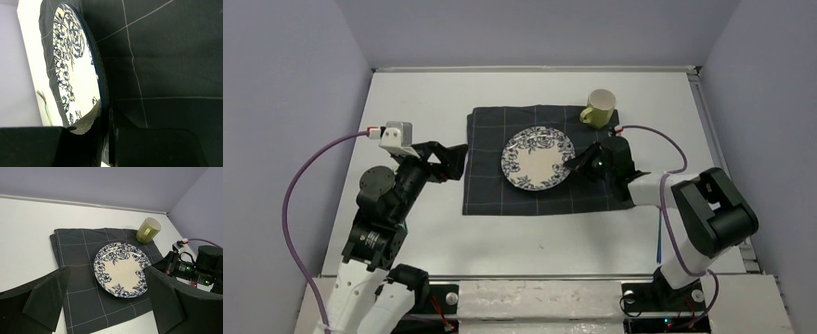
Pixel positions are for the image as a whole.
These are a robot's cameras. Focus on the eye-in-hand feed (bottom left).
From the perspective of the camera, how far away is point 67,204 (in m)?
0.65

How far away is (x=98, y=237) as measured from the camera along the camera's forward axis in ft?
1.82

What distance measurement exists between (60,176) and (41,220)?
19.9 centimetres

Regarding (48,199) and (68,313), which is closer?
(68,313)

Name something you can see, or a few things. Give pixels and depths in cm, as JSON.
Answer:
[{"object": "plate", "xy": [122, 269], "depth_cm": 50.9}, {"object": "cloth", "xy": [76, 247], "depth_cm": 49.4}]

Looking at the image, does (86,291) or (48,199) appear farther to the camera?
(48,199)

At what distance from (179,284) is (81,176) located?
621mm

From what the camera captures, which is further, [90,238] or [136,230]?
[136,230]

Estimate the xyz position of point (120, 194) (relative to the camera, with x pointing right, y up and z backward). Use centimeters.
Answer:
(4.2, 30.6, -71.9)

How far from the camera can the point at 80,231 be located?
53.8 centimetres

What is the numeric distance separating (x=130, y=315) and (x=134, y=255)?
0.23 meters

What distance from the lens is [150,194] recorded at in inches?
30.95

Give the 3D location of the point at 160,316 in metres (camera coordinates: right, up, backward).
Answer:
(0.037, -0.050, -0.104)

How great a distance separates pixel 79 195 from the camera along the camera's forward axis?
647 mm

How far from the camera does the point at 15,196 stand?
544 millimetres

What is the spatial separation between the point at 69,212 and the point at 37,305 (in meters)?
0.57

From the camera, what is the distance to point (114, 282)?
0.47 meters

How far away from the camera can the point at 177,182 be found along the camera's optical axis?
30.44 inches
